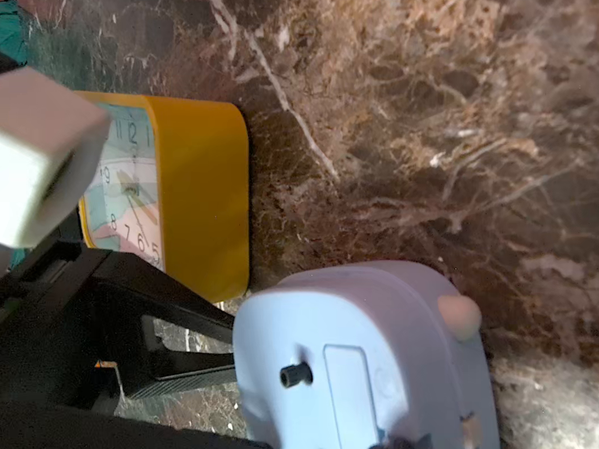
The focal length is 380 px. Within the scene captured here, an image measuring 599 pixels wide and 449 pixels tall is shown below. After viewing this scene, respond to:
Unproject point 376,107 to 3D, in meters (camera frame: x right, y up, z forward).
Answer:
(0.028, 0.038, 0.134)

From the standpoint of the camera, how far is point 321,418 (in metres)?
0.113

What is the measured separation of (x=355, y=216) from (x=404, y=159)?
0.031 m

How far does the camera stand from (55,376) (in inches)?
5.90

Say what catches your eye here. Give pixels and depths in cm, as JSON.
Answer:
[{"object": "pale blue alarm", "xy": [377, 329], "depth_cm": 9.4}, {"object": "battery cover", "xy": [347, 388], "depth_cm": 10.4}]

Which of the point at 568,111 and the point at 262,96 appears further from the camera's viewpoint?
the point at 262,96

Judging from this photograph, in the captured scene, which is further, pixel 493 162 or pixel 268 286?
pixel 268 286

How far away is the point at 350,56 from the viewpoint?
0.141 m

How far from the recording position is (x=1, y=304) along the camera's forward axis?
152 millimetres

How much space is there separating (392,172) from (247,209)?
0.095 metres

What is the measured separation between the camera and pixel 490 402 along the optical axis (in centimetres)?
10.5

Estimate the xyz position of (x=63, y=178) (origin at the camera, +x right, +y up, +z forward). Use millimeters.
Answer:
(-54, 10, 108)

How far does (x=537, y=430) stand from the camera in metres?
0.097

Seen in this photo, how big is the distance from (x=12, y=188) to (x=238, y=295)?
0.431ft

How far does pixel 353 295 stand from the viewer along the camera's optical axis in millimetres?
102

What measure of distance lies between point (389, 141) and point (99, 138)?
0.275 feet

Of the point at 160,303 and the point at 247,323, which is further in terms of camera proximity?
the point at 160,303

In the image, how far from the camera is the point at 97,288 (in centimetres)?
17.1
